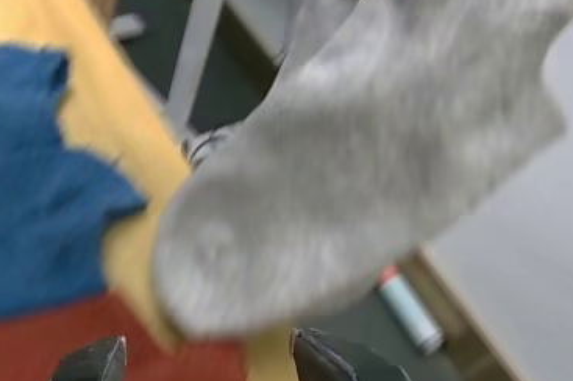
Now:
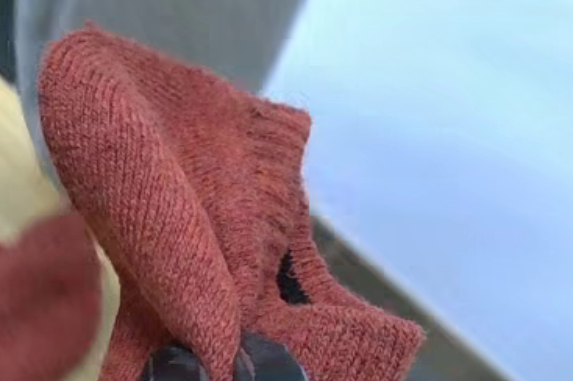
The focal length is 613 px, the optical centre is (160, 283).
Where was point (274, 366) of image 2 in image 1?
on the gripper
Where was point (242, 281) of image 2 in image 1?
out of view
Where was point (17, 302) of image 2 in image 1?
out of view
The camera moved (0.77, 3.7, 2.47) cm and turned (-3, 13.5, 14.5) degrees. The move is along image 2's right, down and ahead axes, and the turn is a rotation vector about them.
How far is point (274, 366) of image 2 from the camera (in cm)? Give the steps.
Same point in image 1: it moves with the camera, so can't triangulate
Depth by eye ≈ 8.4 cm
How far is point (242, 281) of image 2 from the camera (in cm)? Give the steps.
Same point in image 1: out of view, so can't triangulate
Depth by eye ≈ 10.8 cm
